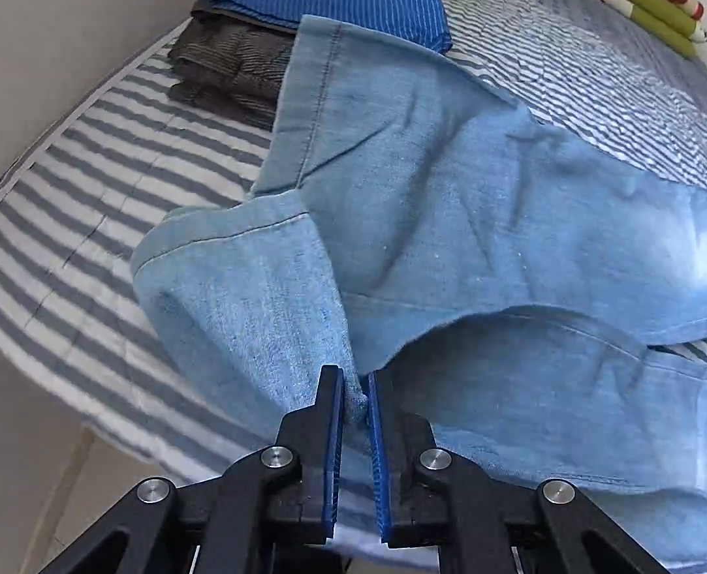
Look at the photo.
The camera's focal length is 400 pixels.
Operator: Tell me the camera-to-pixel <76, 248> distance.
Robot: Looks like 0.229 meters.
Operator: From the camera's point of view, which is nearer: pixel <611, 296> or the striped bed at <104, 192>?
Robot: That's the striped bed at <104, 192>.
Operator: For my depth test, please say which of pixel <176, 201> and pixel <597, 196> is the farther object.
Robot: Pixel <597, 196> is further away.
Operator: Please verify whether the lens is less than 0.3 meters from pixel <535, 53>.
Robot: No
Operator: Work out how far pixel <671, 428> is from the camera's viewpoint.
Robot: 0.239 meters or so.
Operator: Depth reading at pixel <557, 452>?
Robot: Pixel <557, 452> sits about 0.222 meters away.
